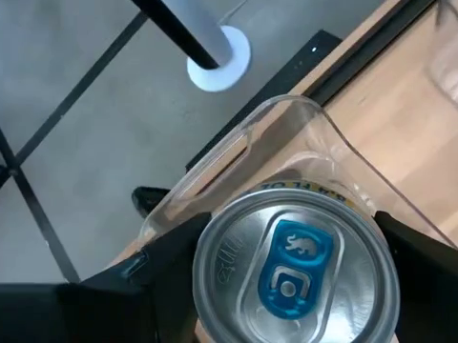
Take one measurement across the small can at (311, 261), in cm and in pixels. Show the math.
Actual size ≈ 5.1 cm
Opposite edges: (195, 261), (392, 261)
Apparent size = 392 - 195 = 197 px
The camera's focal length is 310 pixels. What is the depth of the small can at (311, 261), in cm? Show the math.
Distance = focal length × actual size / apparent size = 310 × 5.1 / 197 = 8.0 cm
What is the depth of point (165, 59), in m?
1.38
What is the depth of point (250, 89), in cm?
121.1
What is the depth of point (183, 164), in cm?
126.7
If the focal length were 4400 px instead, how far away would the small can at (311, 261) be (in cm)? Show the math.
Distance = focal length × actual size / apparent size = 4400 × 5.1 / 197 = 113.9 cm
